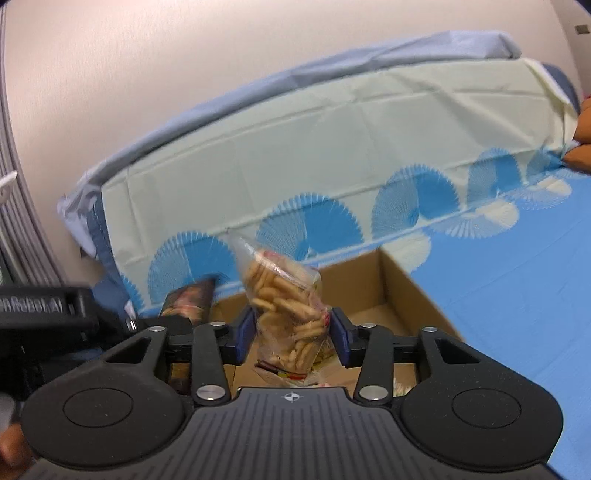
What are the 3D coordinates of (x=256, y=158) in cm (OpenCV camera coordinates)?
(-8.5, -21.2, 62.6)

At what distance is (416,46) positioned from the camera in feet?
2.01

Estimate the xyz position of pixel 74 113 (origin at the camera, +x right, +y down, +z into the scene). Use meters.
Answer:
(-0.773, -0.477, 0.655)

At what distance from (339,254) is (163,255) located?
44.1cm

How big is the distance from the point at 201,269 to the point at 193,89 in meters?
0.53

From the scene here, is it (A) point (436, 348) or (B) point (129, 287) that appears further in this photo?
(B) point (129, 287)

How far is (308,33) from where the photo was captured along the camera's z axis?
64.7 cm

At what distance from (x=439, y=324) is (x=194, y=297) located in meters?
0.23

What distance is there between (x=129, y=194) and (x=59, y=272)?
60.9 cm

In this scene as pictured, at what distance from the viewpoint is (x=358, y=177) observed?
2.094 ft

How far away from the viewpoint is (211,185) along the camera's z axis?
2.075 ft

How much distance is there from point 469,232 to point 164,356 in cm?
67.0

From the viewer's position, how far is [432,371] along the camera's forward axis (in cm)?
6.1

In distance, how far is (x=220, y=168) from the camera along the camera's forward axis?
2.058ft

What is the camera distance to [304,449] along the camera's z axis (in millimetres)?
41

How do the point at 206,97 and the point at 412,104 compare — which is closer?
the point at 412,104

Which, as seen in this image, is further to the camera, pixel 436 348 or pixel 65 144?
pixel 65 144

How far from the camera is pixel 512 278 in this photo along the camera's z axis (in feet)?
1.23

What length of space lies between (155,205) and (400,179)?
0.62 meters

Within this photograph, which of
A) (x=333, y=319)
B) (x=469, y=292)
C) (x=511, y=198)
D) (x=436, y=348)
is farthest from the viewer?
(x=511, y=198)

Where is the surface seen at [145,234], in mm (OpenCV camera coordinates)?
(-380, -35, 641)

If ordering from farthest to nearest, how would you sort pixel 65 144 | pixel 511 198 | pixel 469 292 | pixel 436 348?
pixel 65 144 > pixel 511 198 > pixel 469 292 > pixel 436 348

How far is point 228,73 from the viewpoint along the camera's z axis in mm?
678
